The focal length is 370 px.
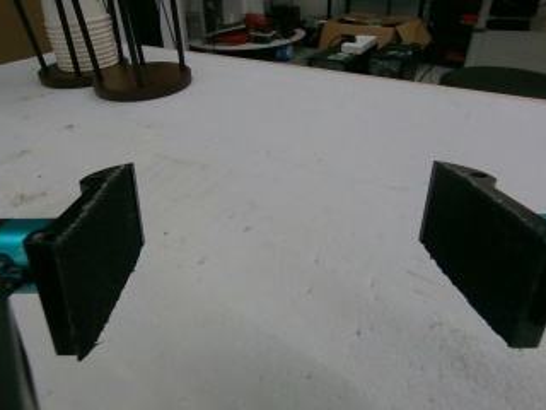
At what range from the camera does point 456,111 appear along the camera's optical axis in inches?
12.75

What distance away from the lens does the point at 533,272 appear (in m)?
0.071

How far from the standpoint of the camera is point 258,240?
0.194 meters

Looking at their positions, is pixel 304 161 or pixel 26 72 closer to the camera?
pixel 304 161

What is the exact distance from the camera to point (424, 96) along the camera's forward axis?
355 millimetres

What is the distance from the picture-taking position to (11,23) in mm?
1051

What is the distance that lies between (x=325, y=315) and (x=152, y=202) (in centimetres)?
12.6

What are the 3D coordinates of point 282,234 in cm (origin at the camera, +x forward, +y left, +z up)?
(19.7, -0.5, -1.6)

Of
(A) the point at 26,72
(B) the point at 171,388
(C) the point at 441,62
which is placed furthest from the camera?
(C) the point at 441,62

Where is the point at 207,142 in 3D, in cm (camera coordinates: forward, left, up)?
(28.8, 5.2, 4.9)

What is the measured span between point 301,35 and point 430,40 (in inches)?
35.07

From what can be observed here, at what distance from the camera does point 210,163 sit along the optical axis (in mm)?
261

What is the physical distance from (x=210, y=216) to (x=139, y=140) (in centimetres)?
12.4

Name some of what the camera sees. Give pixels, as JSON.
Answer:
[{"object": "cups", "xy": [75, 35]}]

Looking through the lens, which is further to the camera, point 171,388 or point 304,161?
point 304,161

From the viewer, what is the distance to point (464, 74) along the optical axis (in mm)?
1087

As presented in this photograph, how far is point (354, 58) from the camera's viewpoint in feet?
4.965

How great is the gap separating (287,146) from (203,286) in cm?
14.3
